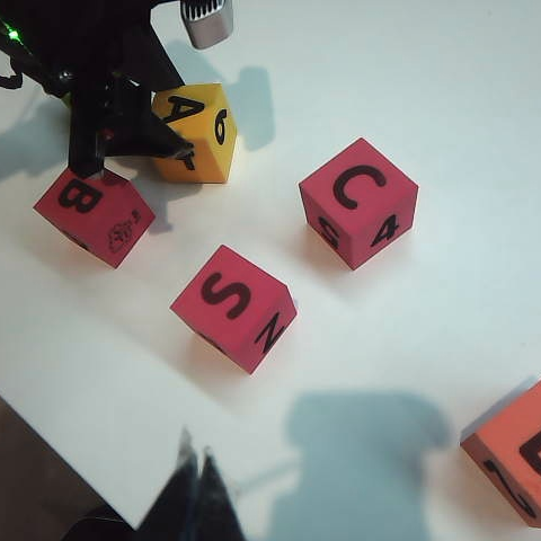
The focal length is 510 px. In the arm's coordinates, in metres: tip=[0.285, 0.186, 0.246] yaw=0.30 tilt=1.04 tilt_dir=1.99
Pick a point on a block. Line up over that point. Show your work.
Block: at (537, 450)
Going straight down, the gripper lands at: (314, 514)
Error right in the image ~ 0.108 m
Error up in the image ~ 0.026 m
Image right, in the arm's axes = (cos(yaw), sin(yaw)) = (cos(0.30), sin(0.30)) = (0.955, 0.296)
Image up, in the arm's axes = (-sin(yaw), cos(yaw)) = (-0.296, 0.955)
Move = error right * image right + error up * image up = 0.108 * (0.955, 0.296) + 0.026 * (-0.296, 0.955) = (0.095, 0.057) m
New position = tip + move = (0.285, 0.186) + (0.095, 0.057) = (0.380, 0.243) m
Distance to move = sqrt(0.095**2 + 0.057**2) = 0.111 m
Lined up before the move (within 0.02 m)? 0.111 >= 0.02, so no
